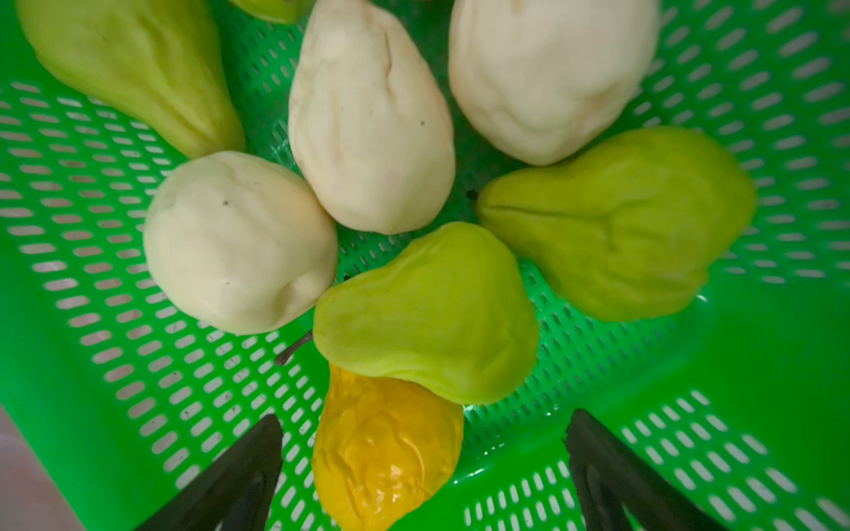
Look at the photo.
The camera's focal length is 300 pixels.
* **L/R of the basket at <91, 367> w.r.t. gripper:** left
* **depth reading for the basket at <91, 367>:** 0.10 m
